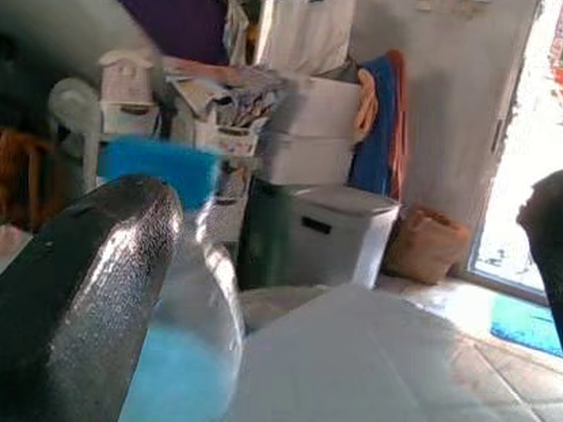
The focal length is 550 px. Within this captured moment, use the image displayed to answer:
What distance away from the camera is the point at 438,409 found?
0.443 m

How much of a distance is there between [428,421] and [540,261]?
1.216ft

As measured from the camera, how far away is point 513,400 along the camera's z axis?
47.5cm

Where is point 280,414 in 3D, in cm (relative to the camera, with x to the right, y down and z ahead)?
(0.0, 14.4, 40.4)

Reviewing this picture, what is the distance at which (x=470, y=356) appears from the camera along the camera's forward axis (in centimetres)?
54.0

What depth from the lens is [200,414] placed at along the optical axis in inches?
5.51

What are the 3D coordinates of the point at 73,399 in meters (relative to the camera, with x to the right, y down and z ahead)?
(-0.023, 0.021, 0.065)

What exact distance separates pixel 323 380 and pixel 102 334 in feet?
1.338

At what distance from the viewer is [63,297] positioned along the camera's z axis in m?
0.065

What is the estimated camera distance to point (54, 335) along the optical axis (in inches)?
2.42

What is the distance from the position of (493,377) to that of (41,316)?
0.515m

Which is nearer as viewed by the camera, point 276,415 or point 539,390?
point 276,415

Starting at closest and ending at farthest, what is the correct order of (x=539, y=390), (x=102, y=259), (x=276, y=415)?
(x=102, y=259) → (x=276, y=415) → (x=539, y=390)

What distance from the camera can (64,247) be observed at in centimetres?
7.1

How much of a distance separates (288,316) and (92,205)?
495mm

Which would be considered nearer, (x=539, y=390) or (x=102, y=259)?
(x=102, y=259)

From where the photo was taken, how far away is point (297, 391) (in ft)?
1.431

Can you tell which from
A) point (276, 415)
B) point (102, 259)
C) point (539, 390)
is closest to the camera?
point (102, 259)

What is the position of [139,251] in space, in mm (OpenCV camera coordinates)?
(-21, 6, 83)

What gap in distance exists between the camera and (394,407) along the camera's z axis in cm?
43.6

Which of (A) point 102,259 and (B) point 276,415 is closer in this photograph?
(A) point 102,259

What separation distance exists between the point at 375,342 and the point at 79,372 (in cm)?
49.4
